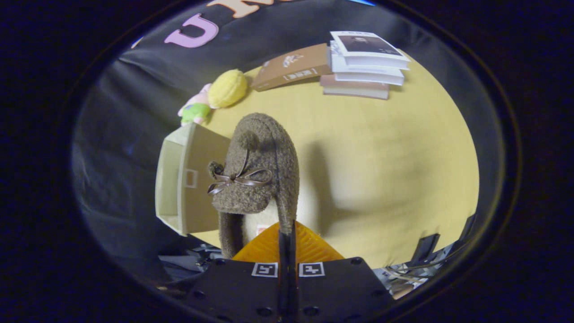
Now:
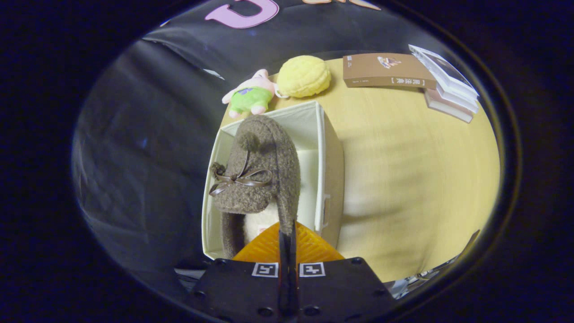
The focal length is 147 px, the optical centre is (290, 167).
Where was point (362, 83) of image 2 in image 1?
[265, 87]
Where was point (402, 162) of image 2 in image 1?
hidden
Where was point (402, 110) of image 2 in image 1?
[293, 102]
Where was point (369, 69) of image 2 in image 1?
[273, 71]
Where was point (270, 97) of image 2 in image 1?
[207, 109]
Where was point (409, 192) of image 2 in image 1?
hidden
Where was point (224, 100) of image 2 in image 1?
[179, 114]
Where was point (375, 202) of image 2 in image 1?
hidden
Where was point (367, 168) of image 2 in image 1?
hidden
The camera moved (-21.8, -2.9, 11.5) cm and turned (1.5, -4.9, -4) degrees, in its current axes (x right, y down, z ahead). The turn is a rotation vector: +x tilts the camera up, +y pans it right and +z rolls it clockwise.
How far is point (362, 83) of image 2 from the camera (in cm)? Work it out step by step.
Match in image 1: (265, 87)
Lens distortion: too large to triangulate
Estimated depth ≈ 30.2 cm
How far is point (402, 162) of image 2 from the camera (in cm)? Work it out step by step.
Match in image 1: hidden, so can't triangulate
Estimated depth ≈ 23.4 cm
